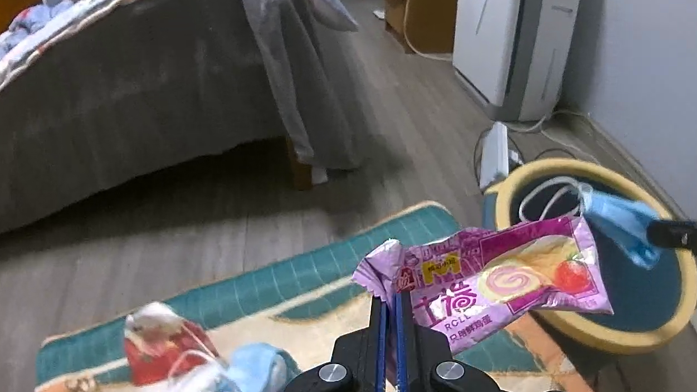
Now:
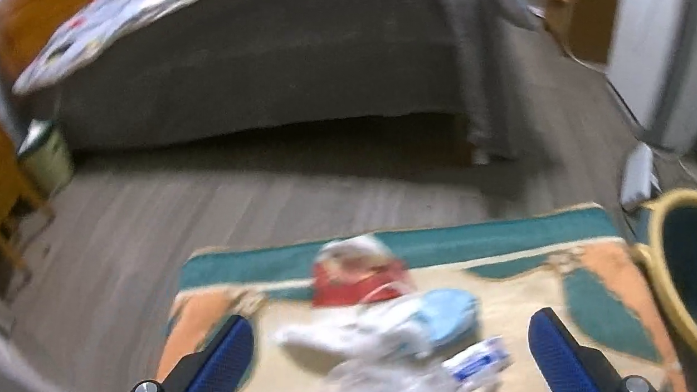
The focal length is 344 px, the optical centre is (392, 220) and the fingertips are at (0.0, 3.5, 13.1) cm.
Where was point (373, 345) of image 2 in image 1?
out of view
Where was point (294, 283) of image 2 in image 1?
[116, 363]
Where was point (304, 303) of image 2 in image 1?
[128, 383]
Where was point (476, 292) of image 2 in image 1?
[291, 339]
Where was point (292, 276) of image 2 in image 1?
[114, 356]
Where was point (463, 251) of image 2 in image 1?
[269, 294]
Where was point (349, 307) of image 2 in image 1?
[161, 382]
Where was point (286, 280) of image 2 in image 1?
[110, 361]
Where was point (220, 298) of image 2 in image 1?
[63, 389]
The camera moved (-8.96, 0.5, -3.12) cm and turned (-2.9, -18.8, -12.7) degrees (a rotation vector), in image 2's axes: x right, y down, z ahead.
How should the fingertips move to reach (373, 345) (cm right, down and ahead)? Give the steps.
Same point in image 1: out of view, so can't triangulate
Depth by eye ≈ 24.1 cm
Right of the camera ≈ -1.5 cm
Down from the camera ≈ 9.2 cm
From the fingertips = (right, down, depth) - fingertips = (-1.5, 9.2, 24.1) - (0.0, 3.5, 13.1) = (-1.5, 5.7, 11.0) cm
Is that point where the fingertips would close? no
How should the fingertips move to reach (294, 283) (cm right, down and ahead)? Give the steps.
Same point in image 1: (116, 363)
Lens distortion: too large to triangulate
Depth by eye ≈ 32.5 cm
Right of the camera ≈ -9.7 cm
Down from the camera ≈ 6.2 cm
From the fingertips = (right, down, depth) - fingertips = (-9.7, 6.2, 32.5) - (0.0, 3.5, 13.1) = (-9.7, 2.7, 19.4) cm
Is that point where the fingertips would close? no
